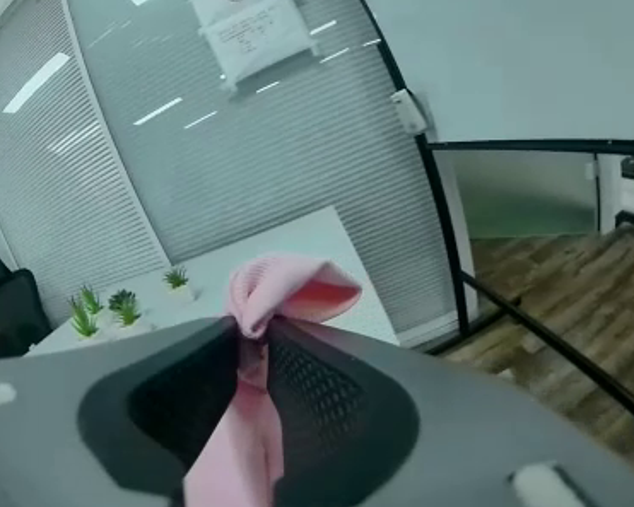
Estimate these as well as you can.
Measure how far the surface at 323,285 and the pink sleeve at 281,287 are from each other. (in metres) Round it. Digits only.
0.02
What depth would a depth sensor at the camera report for the surface at 243,166 (metres)? Round it. Digits only.
0.83
The surface at 486,250 to the surface at 281,137, how far (metres)? Round it. Digits only.
1.41
